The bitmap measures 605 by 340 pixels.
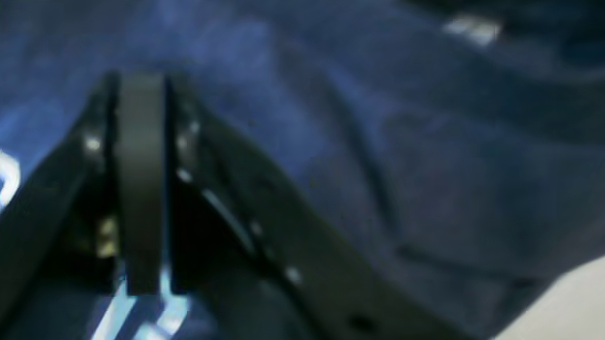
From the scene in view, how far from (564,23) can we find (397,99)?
2.57 inches

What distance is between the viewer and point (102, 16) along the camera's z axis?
222mm

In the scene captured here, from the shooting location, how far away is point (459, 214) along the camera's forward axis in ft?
0.661

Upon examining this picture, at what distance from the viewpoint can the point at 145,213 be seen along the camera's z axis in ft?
0.291

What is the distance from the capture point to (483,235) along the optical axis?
20.0 cm

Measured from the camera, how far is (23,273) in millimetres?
59

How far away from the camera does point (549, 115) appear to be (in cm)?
19.8

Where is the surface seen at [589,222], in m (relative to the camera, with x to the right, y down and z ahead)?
(0.090, 0.016, 0.196)

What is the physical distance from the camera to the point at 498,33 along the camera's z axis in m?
0.217

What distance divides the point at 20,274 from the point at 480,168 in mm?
173

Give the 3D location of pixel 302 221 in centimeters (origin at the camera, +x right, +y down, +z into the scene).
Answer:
(0.0, 0.7, 7.6)

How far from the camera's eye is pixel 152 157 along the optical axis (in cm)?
8.8

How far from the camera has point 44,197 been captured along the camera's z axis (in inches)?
2.82

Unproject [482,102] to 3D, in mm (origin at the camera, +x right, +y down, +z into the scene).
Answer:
(61, -24, 203)

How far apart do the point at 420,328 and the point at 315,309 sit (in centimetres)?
1.1
